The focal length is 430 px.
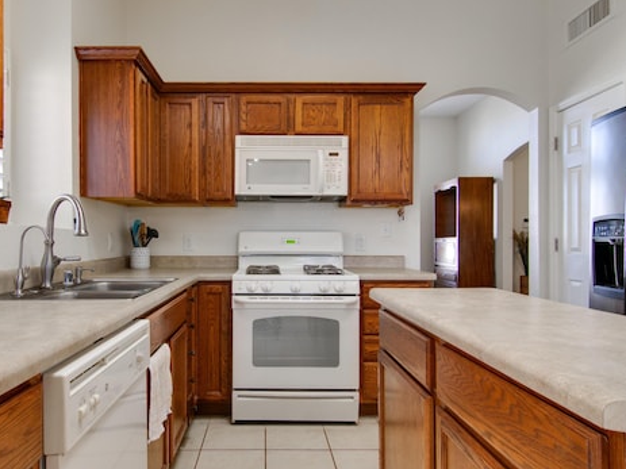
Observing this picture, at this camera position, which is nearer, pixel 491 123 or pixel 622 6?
pixel 622 6

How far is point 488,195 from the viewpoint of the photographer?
5.60m

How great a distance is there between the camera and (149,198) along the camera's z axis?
104 inches

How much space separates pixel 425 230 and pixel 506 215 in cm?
124

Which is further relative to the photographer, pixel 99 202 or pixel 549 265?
pixel 549 265

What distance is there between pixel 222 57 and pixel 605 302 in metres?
2.91

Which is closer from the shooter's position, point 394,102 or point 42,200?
point 42,200

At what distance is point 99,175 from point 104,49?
0.70 meters

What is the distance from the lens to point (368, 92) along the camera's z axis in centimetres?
306

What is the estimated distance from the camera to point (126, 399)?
1.20m

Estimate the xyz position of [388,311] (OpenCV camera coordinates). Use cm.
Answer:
(28, 30, 170)

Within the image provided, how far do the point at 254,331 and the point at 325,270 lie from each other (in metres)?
0.64

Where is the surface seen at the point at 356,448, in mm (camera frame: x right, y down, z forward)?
(226, 1160, 2360)

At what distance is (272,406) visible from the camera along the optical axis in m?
2.59

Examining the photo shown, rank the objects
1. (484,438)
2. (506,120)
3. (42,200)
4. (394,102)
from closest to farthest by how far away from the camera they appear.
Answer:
(484,438) < (42,200) < (394,102) < (506,120)

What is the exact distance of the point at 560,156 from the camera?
3478 mm

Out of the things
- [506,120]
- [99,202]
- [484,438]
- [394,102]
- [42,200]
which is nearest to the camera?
[484,438]

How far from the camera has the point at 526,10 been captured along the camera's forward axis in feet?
11.7

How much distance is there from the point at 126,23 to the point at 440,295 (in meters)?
3.08

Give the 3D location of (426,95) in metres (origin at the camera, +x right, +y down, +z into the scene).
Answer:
(0.86, -1.07, 3.44)

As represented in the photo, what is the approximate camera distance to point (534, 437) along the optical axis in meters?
0.78

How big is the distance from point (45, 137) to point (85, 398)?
1863 millimetres

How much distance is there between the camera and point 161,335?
1753 mm
